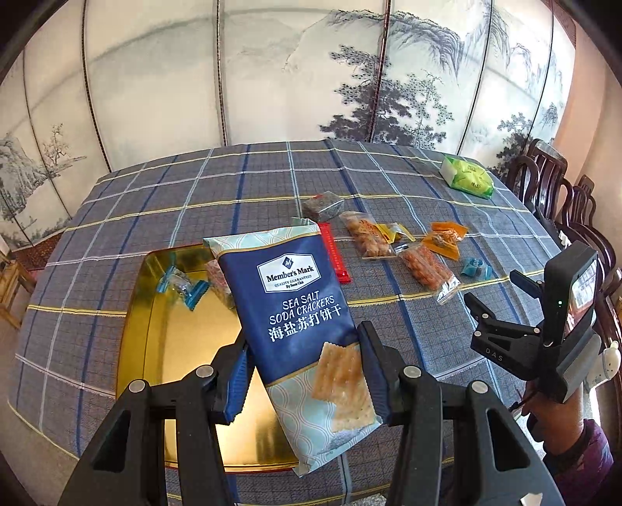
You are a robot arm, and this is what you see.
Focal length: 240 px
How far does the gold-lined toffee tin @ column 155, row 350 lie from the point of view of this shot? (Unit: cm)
Around 21.9 centimeters.

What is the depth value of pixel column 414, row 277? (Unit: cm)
It's roughly 30.8 centimeters from the lens.

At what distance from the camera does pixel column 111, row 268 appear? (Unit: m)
Roughly 0.287 meters from the viewpoint.

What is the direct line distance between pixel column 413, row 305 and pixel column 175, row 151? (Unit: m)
The distance is about 0.836 meters.

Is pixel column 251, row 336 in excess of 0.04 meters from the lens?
Yes

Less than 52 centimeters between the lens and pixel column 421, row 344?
Yes

